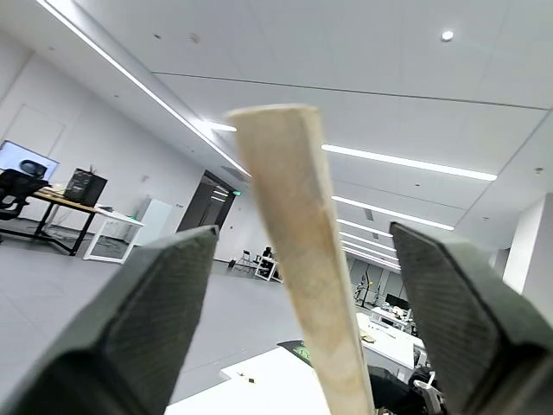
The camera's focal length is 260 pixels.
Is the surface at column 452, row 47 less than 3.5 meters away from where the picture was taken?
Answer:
yes
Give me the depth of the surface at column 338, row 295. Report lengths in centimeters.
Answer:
approx. 11.9 centimeters
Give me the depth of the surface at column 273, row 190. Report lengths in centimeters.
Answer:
approx. 10.6 centimeters
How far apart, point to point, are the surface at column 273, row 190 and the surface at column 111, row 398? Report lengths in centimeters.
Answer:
approx. 7.9 centimeters
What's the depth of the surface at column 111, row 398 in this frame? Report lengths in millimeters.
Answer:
approx. 61 millimeters
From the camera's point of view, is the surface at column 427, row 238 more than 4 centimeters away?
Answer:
yes
